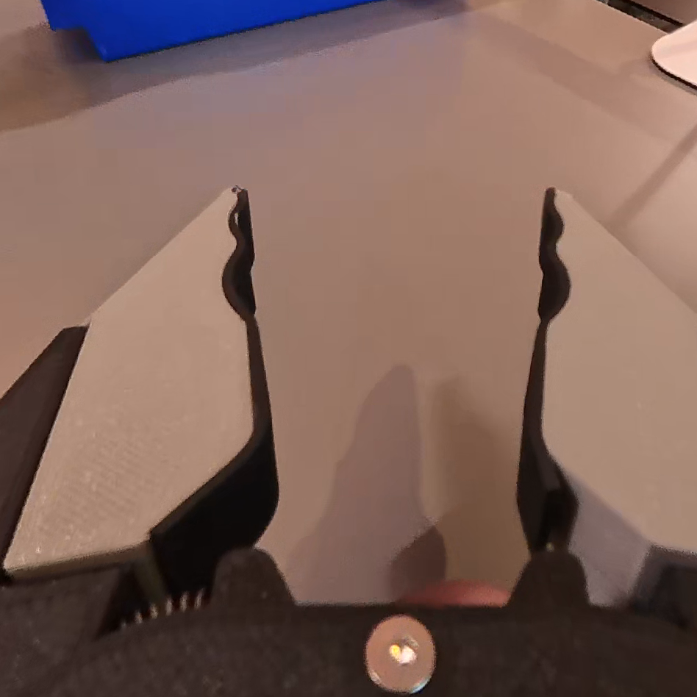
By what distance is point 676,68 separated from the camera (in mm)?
315

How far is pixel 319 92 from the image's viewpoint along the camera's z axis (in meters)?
0.318

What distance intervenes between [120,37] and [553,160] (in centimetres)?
25.6

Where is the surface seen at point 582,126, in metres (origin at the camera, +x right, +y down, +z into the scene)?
(0.126, -0.121, 0.292)

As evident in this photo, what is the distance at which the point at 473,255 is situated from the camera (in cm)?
24.6

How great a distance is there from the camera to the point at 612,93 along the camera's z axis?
0.310 m

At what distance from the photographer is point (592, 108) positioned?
0.301m

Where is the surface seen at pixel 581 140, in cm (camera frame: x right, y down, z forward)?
(12.3, -11.0, 28.7)

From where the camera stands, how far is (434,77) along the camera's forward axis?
0.324m

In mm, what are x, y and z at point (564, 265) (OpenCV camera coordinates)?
(38, -15, 100)

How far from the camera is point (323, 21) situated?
0.364 m

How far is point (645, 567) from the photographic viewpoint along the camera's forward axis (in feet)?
0.212

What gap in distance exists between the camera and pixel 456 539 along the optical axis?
0.185m
